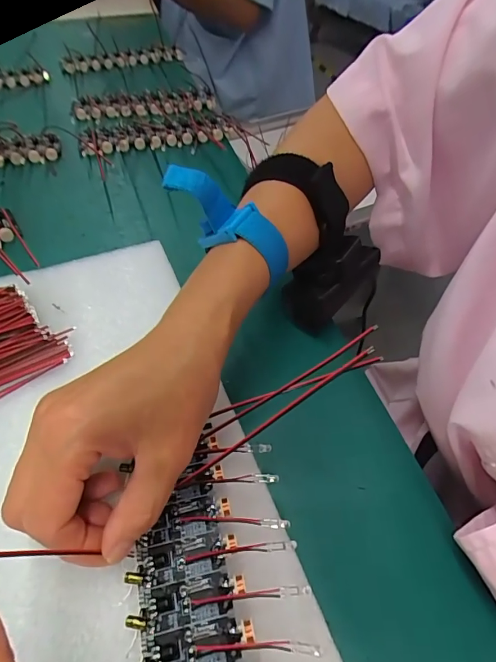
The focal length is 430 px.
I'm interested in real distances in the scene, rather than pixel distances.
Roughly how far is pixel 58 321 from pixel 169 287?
0.238 feet

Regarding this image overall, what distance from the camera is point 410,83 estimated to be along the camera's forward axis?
237 mm

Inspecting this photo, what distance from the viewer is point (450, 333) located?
232 millimetres

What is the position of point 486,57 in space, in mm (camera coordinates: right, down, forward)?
(112, -128, 200)

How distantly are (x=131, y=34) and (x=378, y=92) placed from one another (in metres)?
0.608

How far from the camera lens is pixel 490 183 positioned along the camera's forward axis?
9.01 inches

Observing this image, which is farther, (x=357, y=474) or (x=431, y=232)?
(x=431, y=232)

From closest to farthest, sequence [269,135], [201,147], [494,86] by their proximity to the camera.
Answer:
[494,86], [201,147], [269,135]

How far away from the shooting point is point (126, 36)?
688 millimetres

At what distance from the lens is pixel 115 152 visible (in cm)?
41.2

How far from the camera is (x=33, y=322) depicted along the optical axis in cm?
25.4

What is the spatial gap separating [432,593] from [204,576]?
0.101 meters

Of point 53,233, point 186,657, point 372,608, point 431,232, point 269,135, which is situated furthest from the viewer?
point 269,135

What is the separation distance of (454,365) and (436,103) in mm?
140

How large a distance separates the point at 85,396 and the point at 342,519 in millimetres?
133

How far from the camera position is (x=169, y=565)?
179mm

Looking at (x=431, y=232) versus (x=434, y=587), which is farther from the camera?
(x=431, y=232)

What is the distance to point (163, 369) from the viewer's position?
0.170 meters

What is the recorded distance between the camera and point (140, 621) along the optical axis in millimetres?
165

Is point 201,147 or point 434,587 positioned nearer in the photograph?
point 434,587

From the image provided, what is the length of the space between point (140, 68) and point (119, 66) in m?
0.027

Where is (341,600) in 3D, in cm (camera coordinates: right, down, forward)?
(4.1, 11.7, 18.4)

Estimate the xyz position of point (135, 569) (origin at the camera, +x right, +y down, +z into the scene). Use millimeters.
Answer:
(-47, 100, 178)
